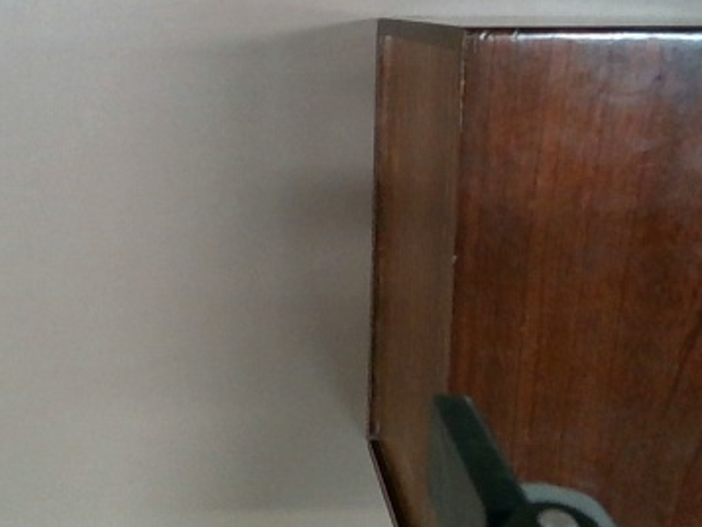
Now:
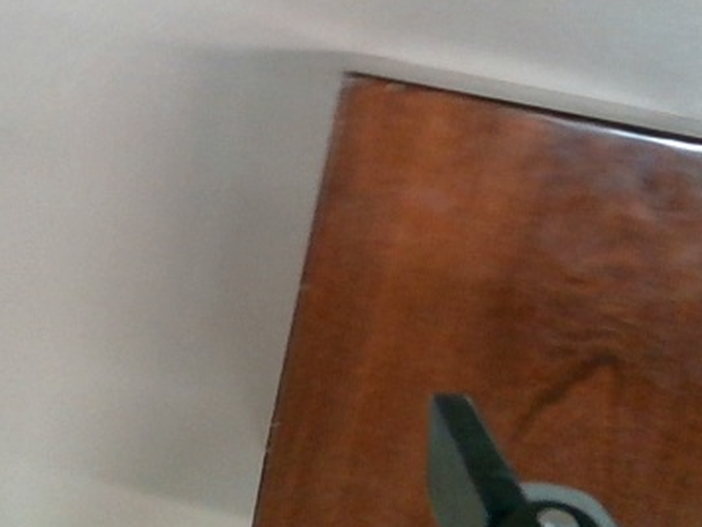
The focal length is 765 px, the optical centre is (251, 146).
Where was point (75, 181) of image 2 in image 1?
[118, 209]
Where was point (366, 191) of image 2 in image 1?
[502, 146]
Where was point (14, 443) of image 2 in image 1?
[103, 497]
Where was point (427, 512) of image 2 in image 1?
[611, 453]
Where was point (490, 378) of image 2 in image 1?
[652, 305]
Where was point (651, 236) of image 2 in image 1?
out of view
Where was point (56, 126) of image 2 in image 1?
[86, 156]
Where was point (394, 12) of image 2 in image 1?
out of view
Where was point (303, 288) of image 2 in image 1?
[454, 259]
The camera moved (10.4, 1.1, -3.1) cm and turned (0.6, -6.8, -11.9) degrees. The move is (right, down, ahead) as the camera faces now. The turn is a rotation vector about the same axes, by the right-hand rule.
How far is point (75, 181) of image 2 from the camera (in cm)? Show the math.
In image 1: (118, 209)
Lens distortion: small
Corrected for the turn = (118, 209) rotated by (-0.6, 6.8, 11.9) degrees = (199, 197)
Parallax in x = 199 − 75 = 124 px
Pixels from centre = 199 − 251 = -52 px
Depth = (focal length × move right − pixels from centre × move ahead) / parallax = (765 × 10.4 − (-52) × (-3.1)) / 124 = (7956 − 161.2) / 124 = 7794.8 / 124 = 62.9 cm
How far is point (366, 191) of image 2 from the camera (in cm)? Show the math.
In image 1: (502, 146)
Lens distortion: small
Corrected for the turn = (502, 146) rotated by (-0.6, 6.8, 11.9) degrees = (600, 218)
Parallax in x = 600 − 366 = 234 px
Pixels from centre = 600 − 251 = 349 px
Depth = (focal length × move right − pixels from centre × move ahead) / parallax = (765 × 10.4 − 349 × (-3.1)) / 234 = (7956 − (-1081.9)) / 234 = 9037.9 / 234 = 38.6 cm
